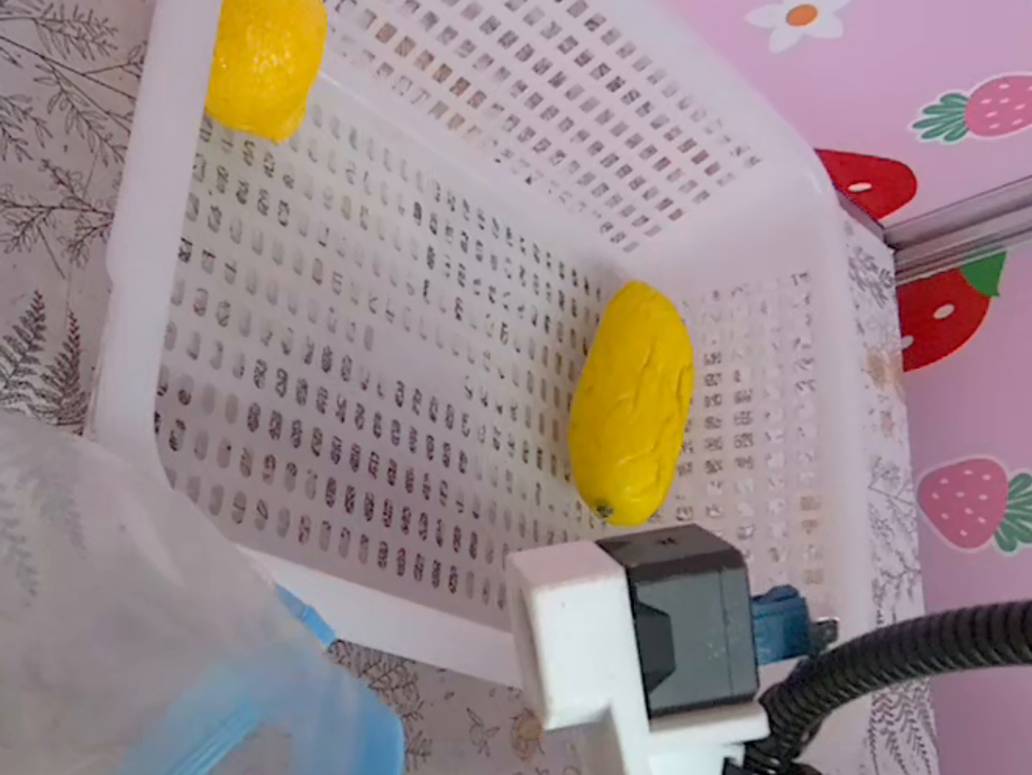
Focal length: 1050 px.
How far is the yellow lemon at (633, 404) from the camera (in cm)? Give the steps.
Actual span: about 5.0 cm
Edge pixels: (577, 391), (688, 417)
Span in pixels = sqrt((688 - 577)^2 + (417 - 391)^2) = 114 px
Depth = focal length * actual span / span in pixels = 1050 * 5.0 / 114 = 46.1 cm
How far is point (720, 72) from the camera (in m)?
0.455
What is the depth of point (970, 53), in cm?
67.9
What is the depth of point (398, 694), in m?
0.406
